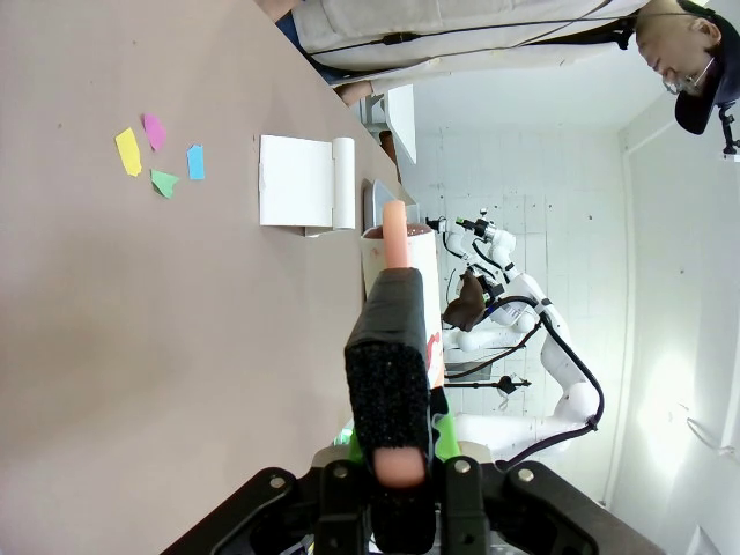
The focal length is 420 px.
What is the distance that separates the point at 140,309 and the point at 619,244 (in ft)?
14.647

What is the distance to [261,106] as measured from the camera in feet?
1.448

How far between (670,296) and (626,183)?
1.435 m

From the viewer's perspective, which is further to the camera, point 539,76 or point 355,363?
point 539,76

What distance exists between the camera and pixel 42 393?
18.1 cm

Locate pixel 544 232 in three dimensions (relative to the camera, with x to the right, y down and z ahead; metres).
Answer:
(1.782, -0.519, 4.030)

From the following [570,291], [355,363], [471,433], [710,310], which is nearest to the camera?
[355,363]

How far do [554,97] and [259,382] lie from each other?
3928 mm

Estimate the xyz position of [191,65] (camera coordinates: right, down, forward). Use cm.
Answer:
(-15.5, -19.1, 31.0)

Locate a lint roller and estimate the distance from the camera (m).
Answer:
[405, 261], 0.157 m

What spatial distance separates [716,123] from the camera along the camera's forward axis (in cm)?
207.7

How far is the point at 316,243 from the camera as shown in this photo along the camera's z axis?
0.619 m

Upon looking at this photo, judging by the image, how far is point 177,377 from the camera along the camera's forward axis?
12.08 inches

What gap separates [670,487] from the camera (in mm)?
2489

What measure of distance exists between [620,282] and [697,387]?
5.262 feet

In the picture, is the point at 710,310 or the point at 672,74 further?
the point at 710,310

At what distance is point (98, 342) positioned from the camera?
229 mm

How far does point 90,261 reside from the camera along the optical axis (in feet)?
0.735
